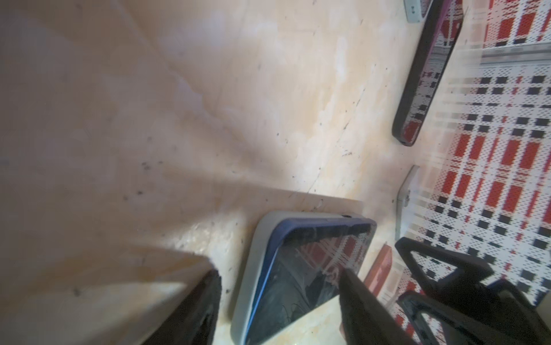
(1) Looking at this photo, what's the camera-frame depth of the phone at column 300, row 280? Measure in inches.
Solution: Around 4.7 inches.
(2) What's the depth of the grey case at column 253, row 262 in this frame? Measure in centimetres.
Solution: Around 10.1 centimetres.
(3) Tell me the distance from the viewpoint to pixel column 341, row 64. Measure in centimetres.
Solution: Around 12.2 centimetres.
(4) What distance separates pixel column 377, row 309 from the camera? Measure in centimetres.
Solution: Around 6.9 centimetres.
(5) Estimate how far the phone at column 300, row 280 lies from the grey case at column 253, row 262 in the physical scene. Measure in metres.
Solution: Around 0.037 metres.
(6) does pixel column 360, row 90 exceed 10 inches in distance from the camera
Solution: No.
